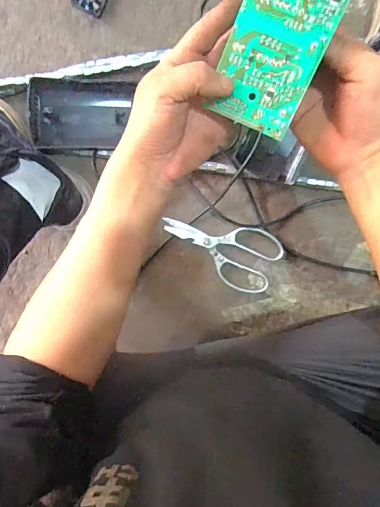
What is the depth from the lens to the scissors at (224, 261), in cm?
64.0
